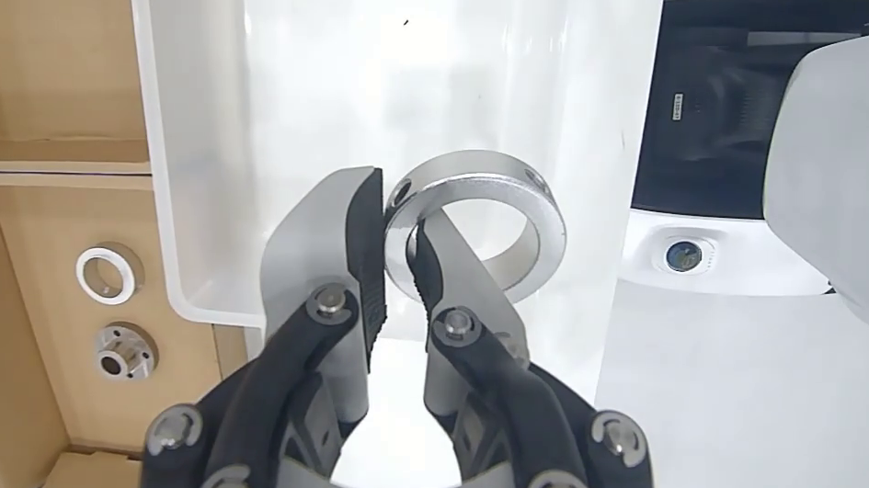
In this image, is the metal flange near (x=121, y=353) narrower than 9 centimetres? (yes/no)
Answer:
Yes.
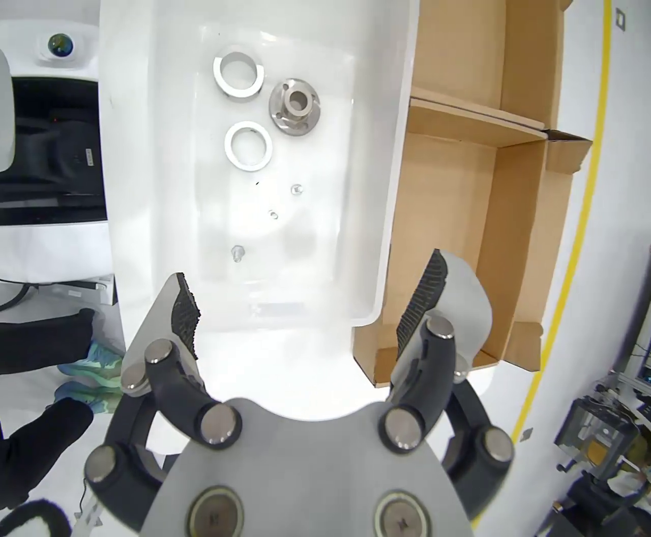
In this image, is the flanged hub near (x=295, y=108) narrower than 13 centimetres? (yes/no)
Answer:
Yes.
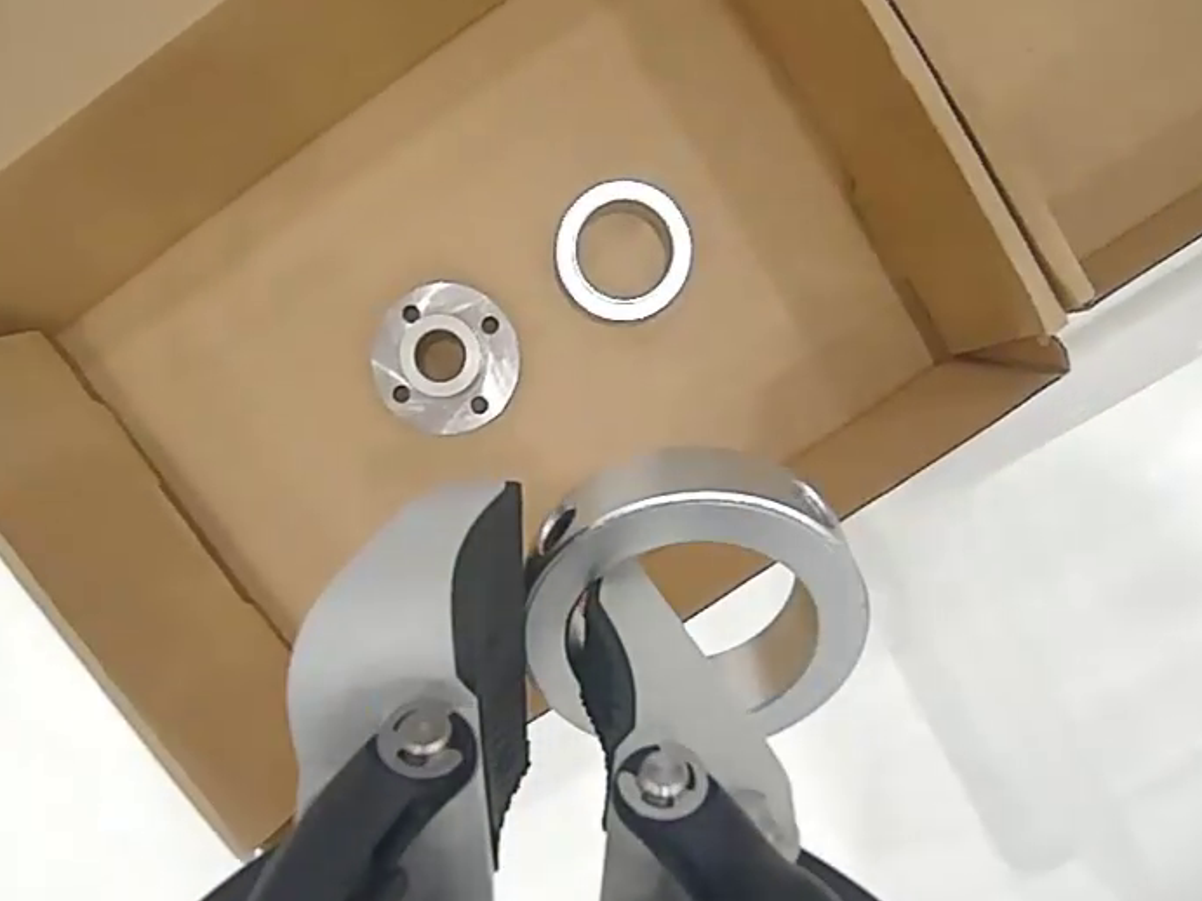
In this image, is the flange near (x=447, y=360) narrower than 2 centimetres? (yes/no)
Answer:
No.
